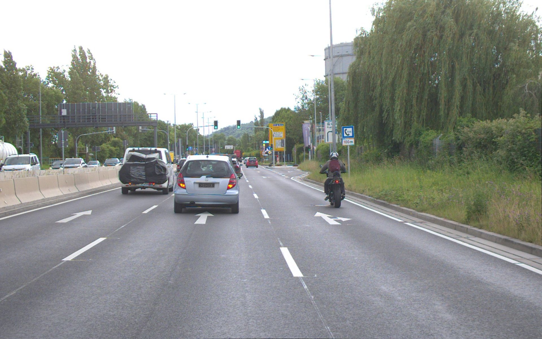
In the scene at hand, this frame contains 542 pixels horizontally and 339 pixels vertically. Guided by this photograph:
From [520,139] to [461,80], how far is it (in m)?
24.9

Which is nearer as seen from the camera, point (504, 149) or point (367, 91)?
point (504, 149)

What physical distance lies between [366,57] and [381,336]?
49.9m

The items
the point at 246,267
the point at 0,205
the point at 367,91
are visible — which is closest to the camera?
the point at 246,267

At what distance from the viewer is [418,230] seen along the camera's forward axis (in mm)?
21280

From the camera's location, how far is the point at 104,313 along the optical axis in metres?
9.51

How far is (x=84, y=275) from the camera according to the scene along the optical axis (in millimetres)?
12580

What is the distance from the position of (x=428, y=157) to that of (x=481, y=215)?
28.6m

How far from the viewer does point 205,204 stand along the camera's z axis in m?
25.0

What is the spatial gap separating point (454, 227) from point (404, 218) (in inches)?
202

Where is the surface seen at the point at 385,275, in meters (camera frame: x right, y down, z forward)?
(1.53, 1.43, 12.73)

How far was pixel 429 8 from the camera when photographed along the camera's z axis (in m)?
50.9

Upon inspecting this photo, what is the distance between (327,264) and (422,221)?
1084 cm

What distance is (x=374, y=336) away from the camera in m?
8.35

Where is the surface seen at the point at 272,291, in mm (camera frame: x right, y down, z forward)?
(39, 1448, 11281)

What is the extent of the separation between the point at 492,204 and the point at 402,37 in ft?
107

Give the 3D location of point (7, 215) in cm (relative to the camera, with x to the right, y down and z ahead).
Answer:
(-664, 124, 2455)

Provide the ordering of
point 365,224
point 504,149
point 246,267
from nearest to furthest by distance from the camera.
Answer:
point 246,267
point 365,224
point 504,149

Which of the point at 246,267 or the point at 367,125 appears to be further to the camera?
the point at 367,125

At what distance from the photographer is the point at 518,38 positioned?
53875 mm

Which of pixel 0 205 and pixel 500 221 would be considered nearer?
pixel 500 221

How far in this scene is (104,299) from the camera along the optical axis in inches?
411

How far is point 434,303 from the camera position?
10.3m
